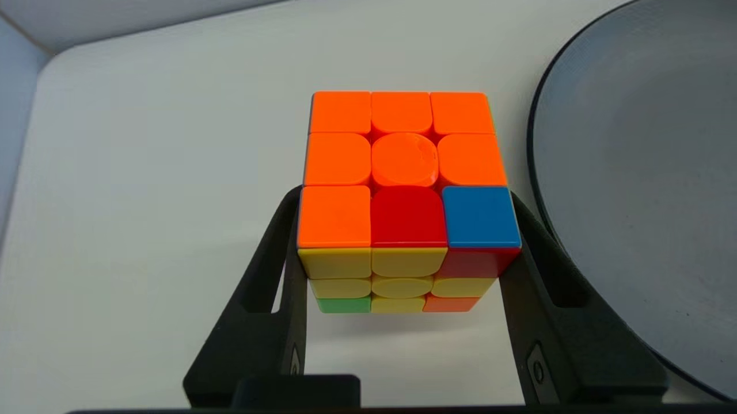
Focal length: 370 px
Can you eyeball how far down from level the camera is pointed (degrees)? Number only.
67
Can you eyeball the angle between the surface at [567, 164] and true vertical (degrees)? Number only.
71
